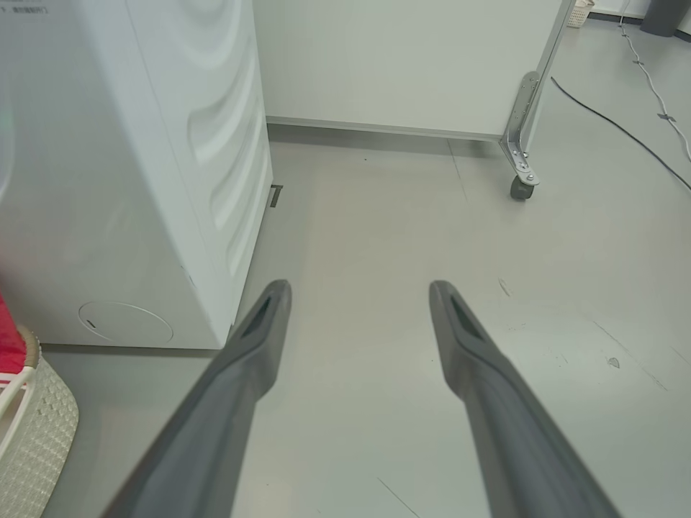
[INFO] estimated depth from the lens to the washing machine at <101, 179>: 11 in
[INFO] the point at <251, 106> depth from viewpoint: 25 in
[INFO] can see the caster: true
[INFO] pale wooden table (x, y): no pale wooden table visible
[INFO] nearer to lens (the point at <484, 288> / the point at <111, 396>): the point at <111, 396>
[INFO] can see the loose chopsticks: false
